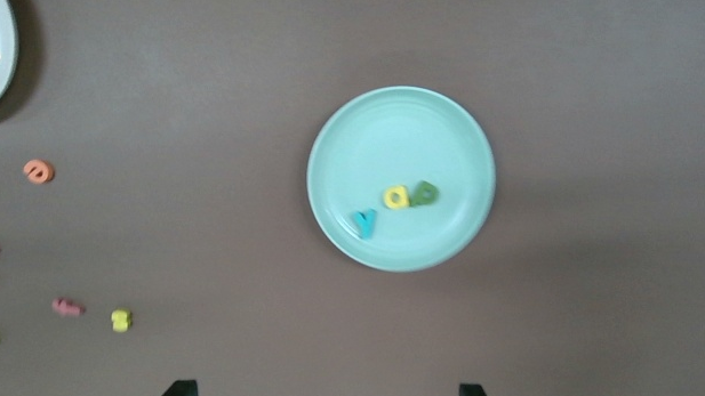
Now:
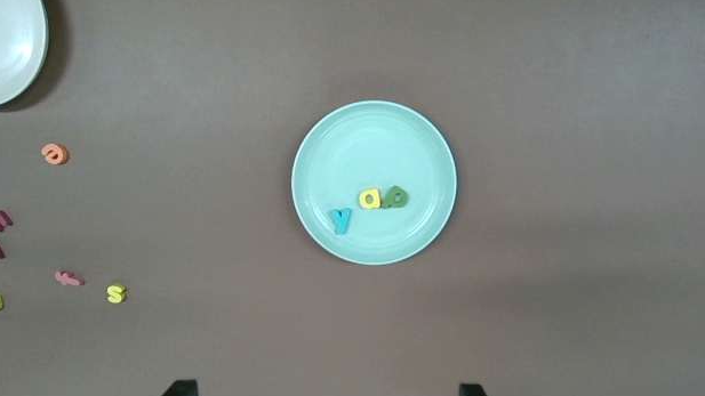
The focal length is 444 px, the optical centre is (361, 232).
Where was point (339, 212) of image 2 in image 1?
[363, 215]
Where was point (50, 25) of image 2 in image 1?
[19, 25]
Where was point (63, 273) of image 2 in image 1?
[61, 301]
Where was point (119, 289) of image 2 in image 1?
[124, 315]
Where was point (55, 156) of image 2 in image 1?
[39, 174]
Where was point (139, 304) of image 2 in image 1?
[148, 330]
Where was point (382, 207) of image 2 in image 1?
[410, 205]
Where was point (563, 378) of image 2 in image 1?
[616, 376]
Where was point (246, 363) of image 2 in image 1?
[269, 384]
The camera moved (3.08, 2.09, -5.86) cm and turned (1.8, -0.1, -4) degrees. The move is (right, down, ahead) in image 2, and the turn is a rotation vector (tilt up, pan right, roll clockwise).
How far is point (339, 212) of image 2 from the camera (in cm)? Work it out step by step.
In image 1: (363, 215)
Lens distortion: small
Without the rotation = (363, 215) rotated by (-1.8, 0.1, 4) degrees = (364, 229)
Parallax in x = 364 - 339 = 25 px
Pixels from centre = 364 - 361 = 3 px
Depth = (focal length * move right - pixels from centre * move ahead) / parallax = (444 * 3.08 - 3 * (-5.86)) / 25 = (1367.52 - (-17.58)) / 25 = 1385.1 / 25 = 55.4 cm
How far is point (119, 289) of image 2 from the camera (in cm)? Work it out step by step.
In image 1: (124, 315)
Lens distortion: small
Without the rotation = (124, 315) rotated by (-1.8, 0.1, 4) degrees = (118, 313)
Parallax in y = 313 - 289 = 24 px
Pixels from centre = 313 - 232 = 81 px
Depth = (focal length * move down - pixels from centre * move ahead) / parallax = (444 * 2.09 - 81 * (-5.86)) / 24 = (927.96 - (-474.66)) / 24 = 1402.62 / 24 = 58.4 cm
